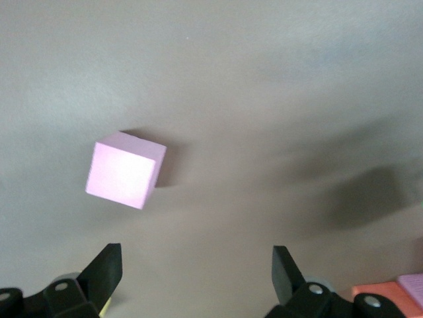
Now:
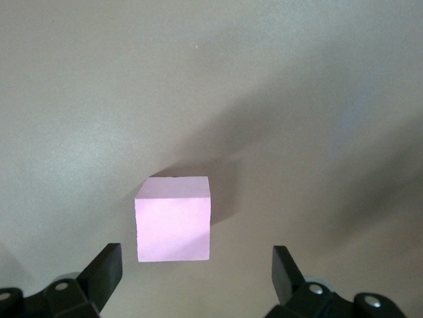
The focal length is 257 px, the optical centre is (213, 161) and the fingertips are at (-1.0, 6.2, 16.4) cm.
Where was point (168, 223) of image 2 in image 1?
[117, 170]
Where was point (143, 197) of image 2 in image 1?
[103, 143]
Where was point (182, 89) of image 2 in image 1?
[166, 69]
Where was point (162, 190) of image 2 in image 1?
[122, 143]
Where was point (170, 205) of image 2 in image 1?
[123, 156]
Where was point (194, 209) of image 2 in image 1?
[141, 165]
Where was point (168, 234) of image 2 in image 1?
[114, 178]
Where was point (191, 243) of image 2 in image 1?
[131, 191]
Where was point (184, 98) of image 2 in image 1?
[166, 76]
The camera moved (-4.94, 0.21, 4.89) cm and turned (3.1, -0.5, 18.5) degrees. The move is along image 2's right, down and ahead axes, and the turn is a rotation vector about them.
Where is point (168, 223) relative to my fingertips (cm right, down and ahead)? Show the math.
Same point in image 1: (117, 170)
Lens distortion: small
Without the rotation = (117, 170) rotated by (-3.1, 0.5, -18.5) degrees = (129, 213)
Parallax in x = 129 - 168 = -39 px
Pixels from centre = 129 - 213 = -84 px
Depth = (focal length · move right - pixels from centre · move ahead) / parallax = (257 · (-4.94) - (-84) · 4.89) / (-39) = (-1269.58 - (-410.76)) / (-39) = -858.82 / (-39) = 22.0 cm
Right of the camera = (x - centre x) · depth / focal length = (168 - 213) · 22.0 / 257 = -3.9 cm
Down from the camera = (y - centre y) · depth / focal length = (223 - 161) · 22.0 / 257 = 5.3 cm
From the fingertips = (right, down, depth) - fingertips = (-3.9, 5.3, 22.0) - (-1.0, 6.2, 16.4) = (-2.9, -0.9, 5.6) cm
Between the fingers? no
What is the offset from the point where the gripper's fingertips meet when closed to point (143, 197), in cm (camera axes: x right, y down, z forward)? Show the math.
Same point in image 1: (103, 143)
Lens distortion: small
Without the rotation = (103, 143) rotated by (-3.1, 0.5, -18.5) degrees = (108, 192)
Parallax in x = 108 - 143 = -35 px
Pixels from centre = 108 - 213 = -105 px
Depth = (focal length · move right - pixels from centre · move ahead) / parallax = (257 · (-4.94) - (-105) · 4.89) / (-35) = (-1269.58 - (-513.45)) / (-35) = -756.13 / (-35) = 21.6 cm
Right of the camera = (x - centre x) · depth / focal length = (143 - 213) · 21.6 / 257 = -5.9 cm
Down from the camera = (y - centre y) · depth / focal length = (197 - 161) · 21.6 / 257 = 3.0 cm
From the fingertips = (right, down, depth) - fingertips = (-5.9, 3.0, 21.6) - (-1.0, 6.2, 16.4) = (-4.9, -3.2, 5.2) cm
Between the fingers? no
